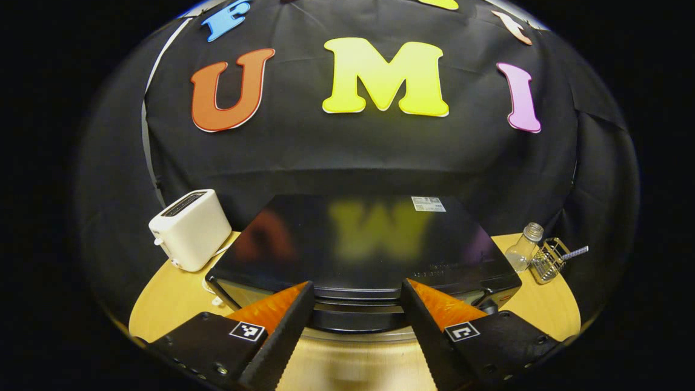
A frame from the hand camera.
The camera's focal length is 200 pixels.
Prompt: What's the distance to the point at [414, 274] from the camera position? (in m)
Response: 0.148 metres

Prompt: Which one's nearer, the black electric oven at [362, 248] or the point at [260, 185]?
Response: The black electric oven at [362, 248]

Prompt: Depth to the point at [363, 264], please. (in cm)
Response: 16.6 centimetres

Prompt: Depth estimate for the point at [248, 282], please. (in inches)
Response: 5.6 inches

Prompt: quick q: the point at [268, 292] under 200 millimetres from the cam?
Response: Yep

